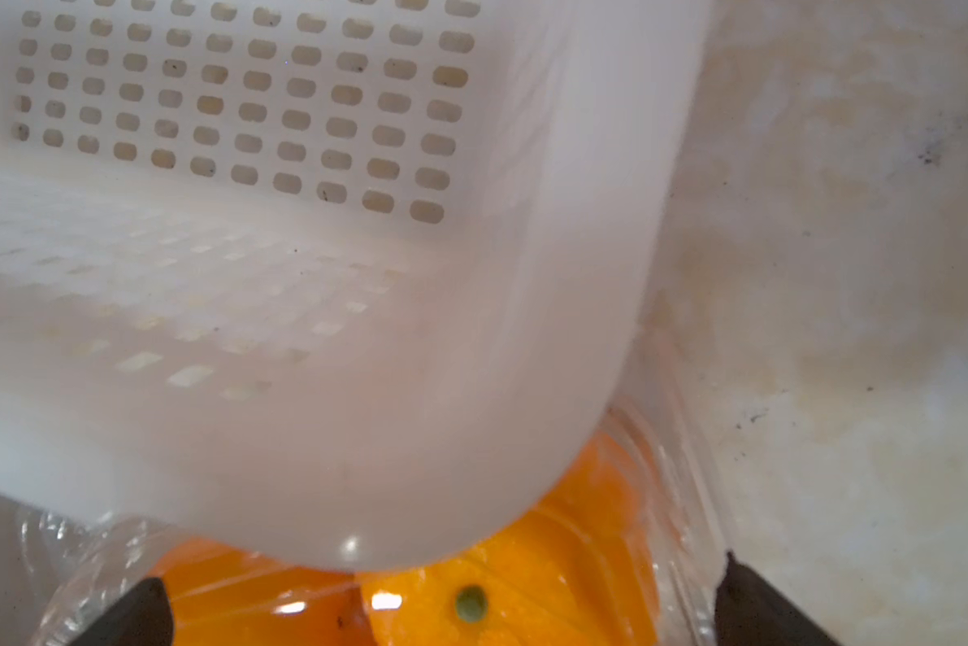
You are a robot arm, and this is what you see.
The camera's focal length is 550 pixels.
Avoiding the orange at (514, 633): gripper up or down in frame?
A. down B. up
B

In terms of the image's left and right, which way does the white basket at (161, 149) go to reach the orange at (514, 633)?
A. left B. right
B

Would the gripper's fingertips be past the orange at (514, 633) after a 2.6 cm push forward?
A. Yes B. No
A

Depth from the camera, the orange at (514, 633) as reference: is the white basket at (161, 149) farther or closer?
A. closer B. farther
B

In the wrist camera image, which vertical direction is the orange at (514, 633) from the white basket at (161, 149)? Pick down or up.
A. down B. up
A

